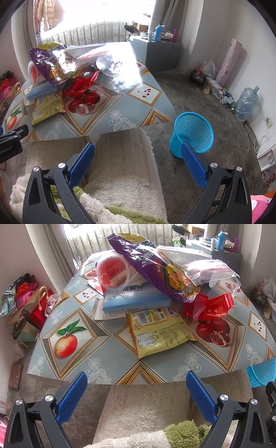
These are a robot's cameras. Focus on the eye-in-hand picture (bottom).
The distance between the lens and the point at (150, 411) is 0.173 m.
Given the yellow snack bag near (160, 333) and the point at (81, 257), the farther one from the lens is the point at (81, 257).
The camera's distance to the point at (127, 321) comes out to 0.239 m.
